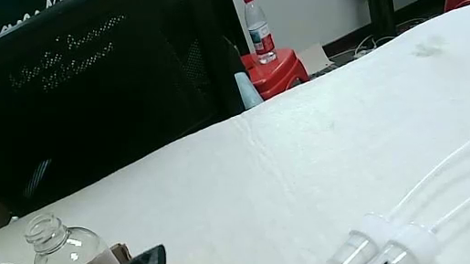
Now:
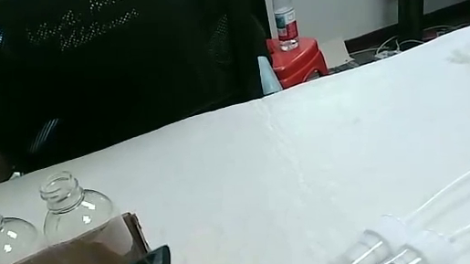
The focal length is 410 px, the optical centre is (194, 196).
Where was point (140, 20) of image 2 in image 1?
[115, 55]
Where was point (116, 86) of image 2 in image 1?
[100, 120]
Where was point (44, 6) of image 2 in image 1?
[20, 55]
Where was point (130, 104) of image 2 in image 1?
[117, 136]
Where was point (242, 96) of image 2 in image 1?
[223, 114]
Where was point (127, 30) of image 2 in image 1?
[104, 66]
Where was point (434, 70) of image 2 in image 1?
[402, 66]
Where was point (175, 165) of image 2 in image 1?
[164, 191]
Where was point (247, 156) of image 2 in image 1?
[232, 173]
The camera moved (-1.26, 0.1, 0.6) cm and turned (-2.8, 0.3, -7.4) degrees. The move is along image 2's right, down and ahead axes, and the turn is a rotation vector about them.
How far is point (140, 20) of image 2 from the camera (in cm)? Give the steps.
In image 1: (115, 55)
Lens distortion: small
With the camera's turn undone = (115, 55) rotated by (2.8, -0.3, 7.4) degrees = (132, 23)
Parallax in x = 132 − 140 = -8 px, too small to triangulate
Depth ≈ 56.1 cm
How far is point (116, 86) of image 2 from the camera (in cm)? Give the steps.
In image 1: (100, 120)
Lens distortion: small
With the camera's turn undone = (100, 120) rotated by (2.8, -0.3, 7.4) degrees = (109, 87)
Parallax in x = 109 − 116 = -7 px, too small to triangulate
Depth ≈ 63.7 cm
